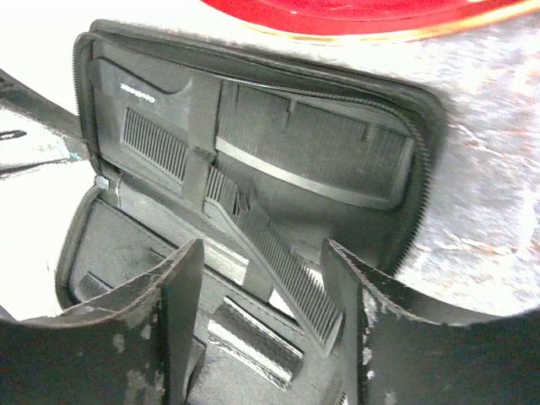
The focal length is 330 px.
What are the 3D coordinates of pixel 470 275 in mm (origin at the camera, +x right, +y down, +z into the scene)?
(78, 28, 127)

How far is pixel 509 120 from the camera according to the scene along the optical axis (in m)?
0.107

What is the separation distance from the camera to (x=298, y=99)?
0.447ft

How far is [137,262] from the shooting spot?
0.724 feet

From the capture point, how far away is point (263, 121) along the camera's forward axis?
149mm

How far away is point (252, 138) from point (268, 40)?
0.044 metres

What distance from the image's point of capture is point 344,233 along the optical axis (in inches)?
5.58

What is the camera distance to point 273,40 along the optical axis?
0.146 m

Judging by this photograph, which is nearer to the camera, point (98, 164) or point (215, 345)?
point (215, 345)

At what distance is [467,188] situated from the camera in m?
0.119

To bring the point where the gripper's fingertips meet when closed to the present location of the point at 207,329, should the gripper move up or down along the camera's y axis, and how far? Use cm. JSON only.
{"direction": "down", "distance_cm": 5.4}

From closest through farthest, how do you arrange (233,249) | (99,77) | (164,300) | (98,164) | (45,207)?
(164,300) → (233,249) → (99,77) → (98,164) → (45,207)

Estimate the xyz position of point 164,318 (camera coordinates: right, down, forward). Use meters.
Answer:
(-0.028, 0.031, 0.089)

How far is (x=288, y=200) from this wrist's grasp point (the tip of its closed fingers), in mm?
25

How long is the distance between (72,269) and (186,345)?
19.0 cm

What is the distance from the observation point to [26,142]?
0.635 ft

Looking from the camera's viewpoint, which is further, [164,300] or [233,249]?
[233,249]

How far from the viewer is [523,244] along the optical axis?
0.114 metres

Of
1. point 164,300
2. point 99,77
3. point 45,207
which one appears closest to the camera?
point 164,300

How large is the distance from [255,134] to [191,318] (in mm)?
84

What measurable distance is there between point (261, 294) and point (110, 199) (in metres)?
0.136

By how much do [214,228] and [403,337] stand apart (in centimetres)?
13.8

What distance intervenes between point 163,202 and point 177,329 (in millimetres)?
118

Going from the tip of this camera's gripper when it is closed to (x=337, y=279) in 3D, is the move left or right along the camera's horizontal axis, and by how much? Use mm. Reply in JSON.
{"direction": "right", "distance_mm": 27}

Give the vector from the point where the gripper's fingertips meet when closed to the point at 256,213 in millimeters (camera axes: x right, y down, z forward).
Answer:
(-4, -15, 18)

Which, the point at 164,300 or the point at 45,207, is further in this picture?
the point at 45,207

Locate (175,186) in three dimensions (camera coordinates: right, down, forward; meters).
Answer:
(-0.055, -0.010, 0.198)
